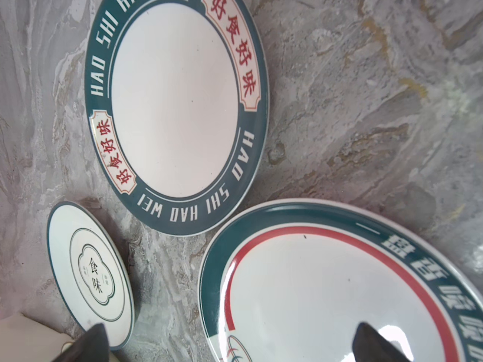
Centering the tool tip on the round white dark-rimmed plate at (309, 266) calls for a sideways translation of 5.3 cm right.
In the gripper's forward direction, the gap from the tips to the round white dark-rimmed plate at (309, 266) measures 6.2 cm.
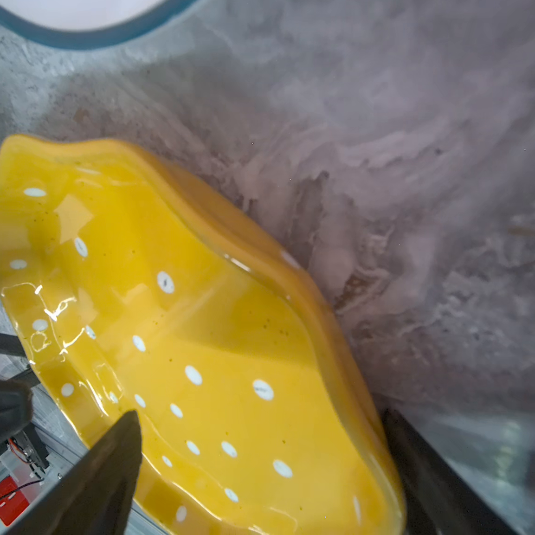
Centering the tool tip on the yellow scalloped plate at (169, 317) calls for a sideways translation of 3.3 cm left.
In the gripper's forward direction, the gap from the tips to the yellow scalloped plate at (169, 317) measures 3.5 cm.
